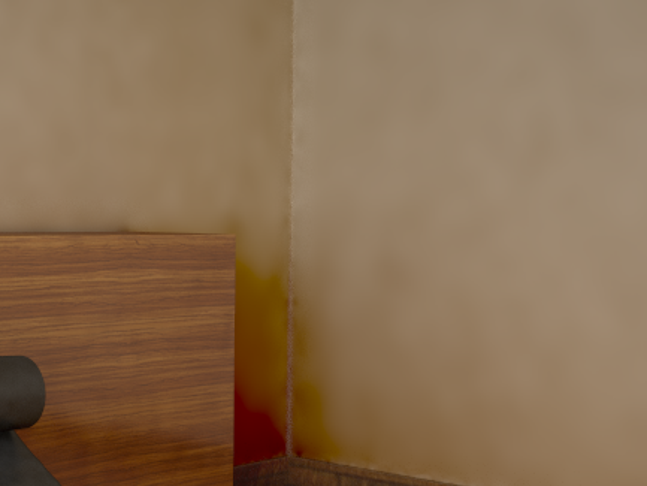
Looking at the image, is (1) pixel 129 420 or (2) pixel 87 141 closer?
(1) pixel 129 420

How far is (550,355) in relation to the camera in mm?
4098

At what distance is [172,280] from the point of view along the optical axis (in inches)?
142

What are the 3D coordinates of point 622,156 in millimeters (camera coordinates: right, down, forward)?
(860, -252, 3951)

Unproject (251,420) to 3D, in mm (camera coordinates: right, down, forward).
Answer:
(-249, 614, 4565)

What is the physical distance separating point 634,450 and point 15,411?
224 cm

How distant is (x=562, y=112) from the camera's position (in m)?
4.06

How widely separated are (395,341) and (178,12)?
1.30m

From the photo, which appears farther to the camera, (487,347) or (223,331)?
(487,347)

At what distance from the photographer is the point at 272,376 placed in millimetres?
4649

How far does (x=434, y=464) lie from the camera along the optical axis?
436cm

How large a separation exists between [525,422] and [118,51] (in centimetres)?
169

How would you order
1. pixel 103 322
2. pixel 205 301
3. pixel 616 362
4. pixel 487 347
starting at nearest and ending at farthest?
pixel 103 322
pixel 205 301
pixel 616 362
pixel 487 347

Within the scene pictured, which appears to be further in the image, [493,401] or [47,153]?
[493,401]

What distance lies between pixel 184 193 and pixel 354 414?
3.18ft

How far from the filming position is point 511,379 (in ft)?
13.7

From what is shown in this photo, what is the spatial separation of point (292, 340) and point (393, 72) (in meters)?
1.01

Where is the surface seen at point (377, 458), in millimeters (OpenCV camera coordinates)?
(176, 722, 4494)

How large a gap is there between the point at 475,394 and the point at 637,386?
1.75 feet

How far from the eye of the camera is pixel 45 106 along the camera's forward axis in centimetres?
380

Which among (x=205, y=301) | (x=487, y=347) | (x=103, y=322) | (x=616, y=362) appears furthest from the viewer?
(x=487, y=347)

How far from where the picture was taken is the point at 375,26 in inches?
176

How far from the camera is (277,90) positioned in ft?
15.2
